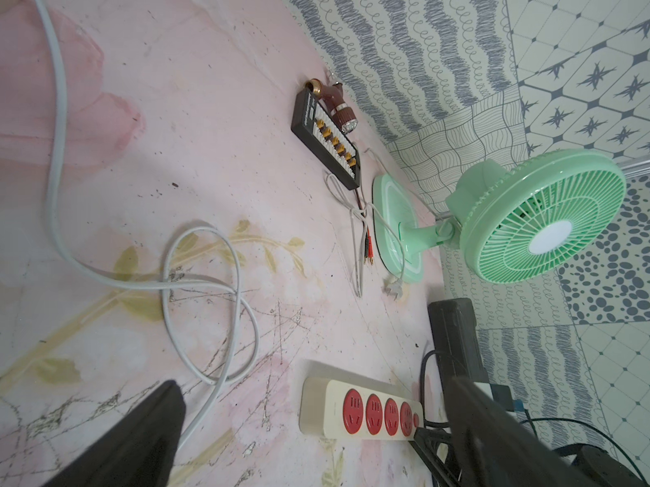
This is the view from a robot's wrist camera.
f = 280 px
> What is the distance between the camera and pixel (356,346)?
14.7 in.
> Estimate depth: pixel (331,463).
11.4 in.
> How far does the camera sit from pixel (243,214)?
10.3 in.
